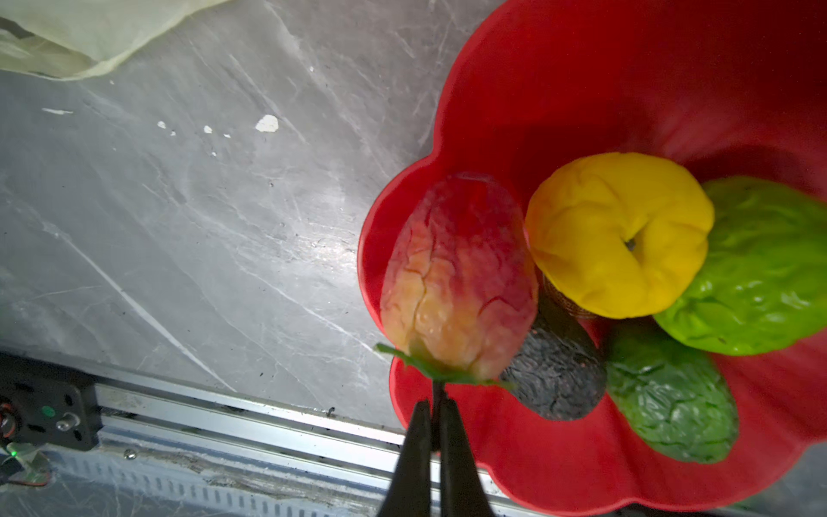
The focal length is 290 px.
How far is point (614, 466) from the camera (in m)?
0.174
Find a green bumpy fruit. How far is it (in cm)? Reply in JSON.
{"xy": [753, 300], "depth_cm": 10.7}
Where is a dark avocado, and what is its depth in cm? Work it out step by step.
Pixel: (555, 370)
Endpoints: (538, 414), (581, 325)
Apparent size = √((581 - 538)² + (414 - 325)²) = 99 px
Physical size ≈ 4.6 cm
Distance = focal length × physical size / apparent size = 290 × 4.6 / 99 = 13.5 cm
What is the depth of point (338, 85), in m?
0.153
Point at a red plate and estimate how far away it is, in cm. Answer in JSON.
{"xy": [696, 83], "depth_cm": 12.5}
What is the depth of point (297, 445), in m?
0.238
